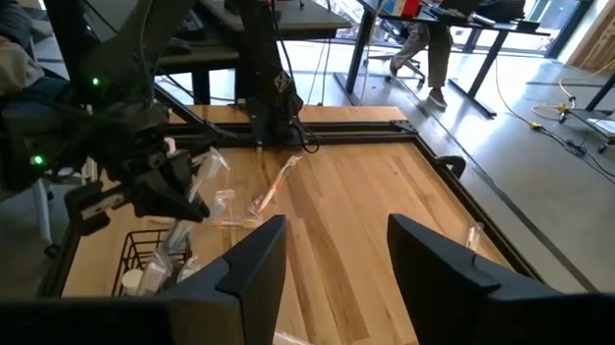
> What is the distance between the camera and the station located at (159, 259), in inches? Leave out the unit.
11.9
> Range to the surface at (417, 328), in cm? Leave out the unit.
8.4
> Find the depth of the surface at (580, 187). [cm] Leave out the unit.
232.2
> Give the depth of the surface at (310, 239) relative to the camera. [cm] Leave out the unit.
56.1
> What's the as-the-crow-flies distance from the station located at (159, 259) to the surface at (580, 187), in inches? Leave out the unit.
117.0
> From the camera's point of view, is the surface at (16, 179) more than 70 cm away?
No
